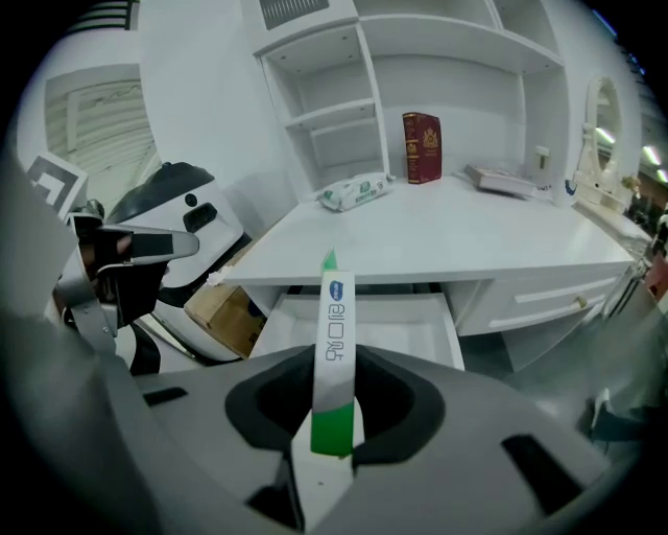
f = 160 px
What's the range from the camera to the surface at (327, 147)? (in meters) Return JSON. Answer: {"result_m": 0.577}
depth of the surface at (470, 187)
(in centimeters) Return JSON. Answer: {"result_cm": 37.3}
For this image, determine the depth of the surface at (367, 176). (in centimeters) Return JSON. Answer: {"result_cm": 35.7}
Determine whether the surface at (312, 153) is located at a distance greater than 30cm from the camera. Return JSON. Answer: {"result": true}
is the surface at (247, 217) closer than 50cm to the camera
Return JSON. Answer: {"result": false}
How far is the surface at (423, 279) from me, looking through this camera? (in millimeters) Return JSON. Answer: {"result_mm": 159}
